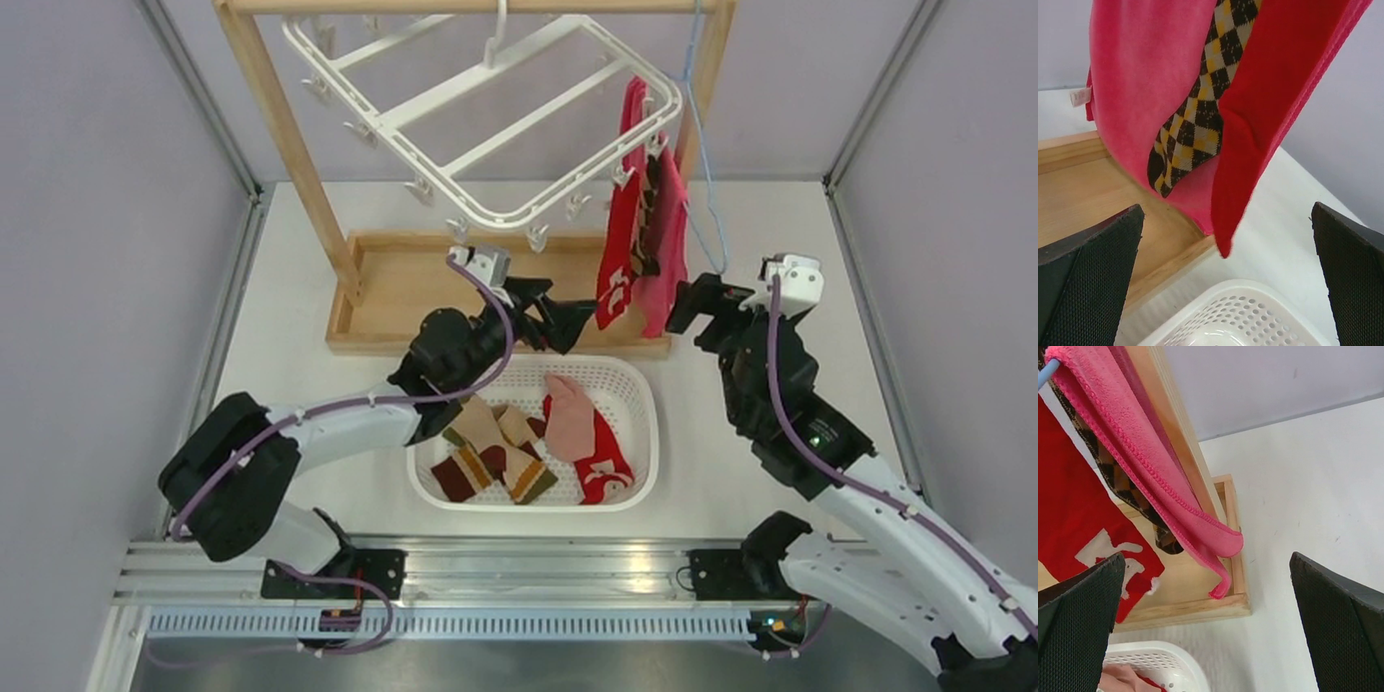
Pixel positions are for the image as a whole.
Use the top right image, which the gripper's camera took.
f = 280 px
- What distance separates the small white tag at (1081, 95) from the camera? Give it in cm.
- The small white tag at (1081, 95) sits about 37.6 centimeters away.
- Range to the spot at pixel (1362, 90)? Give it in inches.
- Around 23.2 inches.
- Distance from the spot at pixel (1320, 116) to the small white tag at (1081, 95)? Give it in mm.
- Just about 521 millimeters.
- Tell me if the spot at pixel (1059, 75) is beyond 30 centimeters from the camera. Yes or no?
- Yes
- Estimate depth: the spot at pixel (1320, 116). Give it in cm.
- Depth: 66.5 centimeters.
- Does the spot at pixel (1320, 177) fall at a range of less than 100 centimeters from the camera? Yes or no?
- Yes
